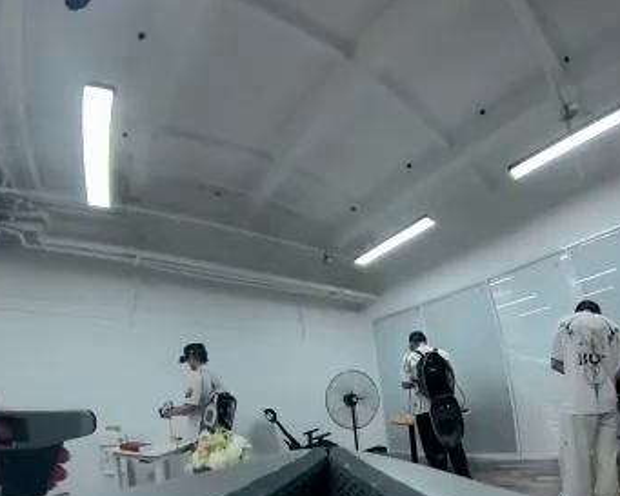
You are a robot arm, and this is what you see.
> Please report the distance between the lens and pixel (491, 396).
287 cm
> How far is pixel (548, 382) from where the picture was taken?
238 cm
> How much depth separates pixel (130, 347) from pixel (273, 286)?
121 cm
